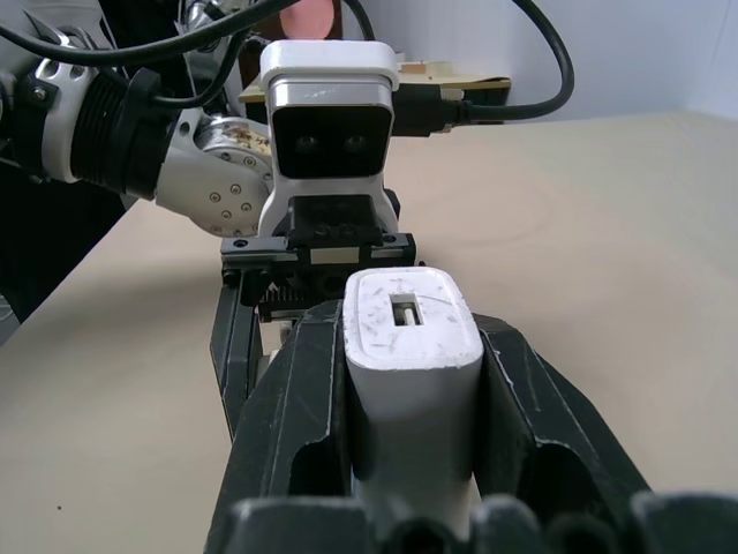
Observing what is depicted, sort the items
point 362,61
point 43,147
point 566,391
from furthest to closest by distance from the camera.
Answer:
point 43,147
point 362,61
point 566,391

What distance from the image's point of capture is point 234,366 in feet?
0.433

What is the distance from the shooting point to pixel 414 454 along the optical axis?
0.074 m

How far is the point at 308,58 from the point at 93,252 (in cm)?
26.4

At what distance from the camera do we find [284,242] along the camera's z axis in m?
0.170

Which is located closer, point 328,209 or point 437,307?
point 437,307

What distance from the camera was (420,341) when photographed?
0.071 metres

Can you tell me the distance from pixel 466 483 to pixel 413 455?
0.48 inches

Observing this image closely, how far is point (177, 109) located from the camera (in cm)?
22.0

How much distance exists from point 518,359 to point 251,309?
108mm

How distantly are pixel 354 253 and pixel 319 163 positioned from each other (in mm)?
36

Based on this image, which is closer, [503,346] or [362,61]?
[503,346]

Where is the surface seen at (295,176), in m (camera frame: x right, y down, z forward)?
(-0.026, -0.038, 0.174)

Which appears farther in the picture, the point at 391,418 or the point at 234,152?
the point at 234,152

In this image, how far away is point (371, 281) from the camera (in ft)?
0.284

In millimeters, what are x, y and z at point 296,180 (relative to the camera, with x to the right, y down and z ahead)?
(-26, -37, 176)

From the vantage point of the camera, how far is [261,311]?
17.7cm

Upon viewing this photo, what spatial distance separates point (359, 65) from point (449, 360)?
0.369 ft

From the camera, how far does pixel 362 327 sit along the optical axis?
7.4 cm

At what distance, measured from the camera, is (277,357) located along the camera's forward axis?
73 millimetres

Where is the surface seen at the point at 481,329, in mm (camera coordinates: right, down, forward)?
(21, 9, 79)

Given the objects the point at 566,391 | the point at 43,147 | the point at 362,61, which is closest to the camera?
the point at 566,391
